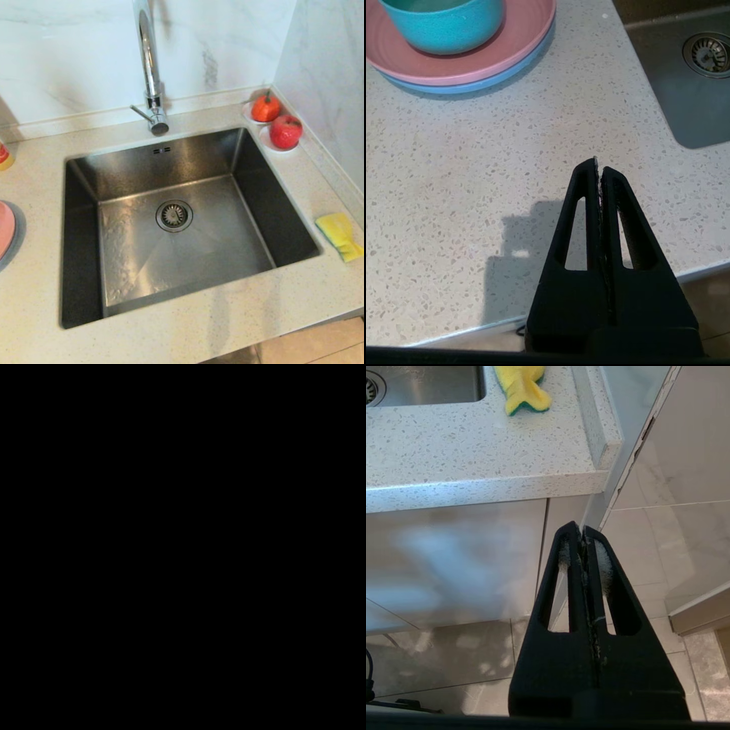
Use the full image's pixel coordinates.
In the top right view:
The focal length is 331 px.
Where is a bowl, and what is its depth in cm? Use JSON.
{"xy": [442, 23], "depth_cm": 27.7}
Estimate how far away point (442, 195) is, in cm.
27.6
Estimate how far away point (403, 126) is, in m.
0.30
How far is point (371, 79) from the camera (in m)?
0.33
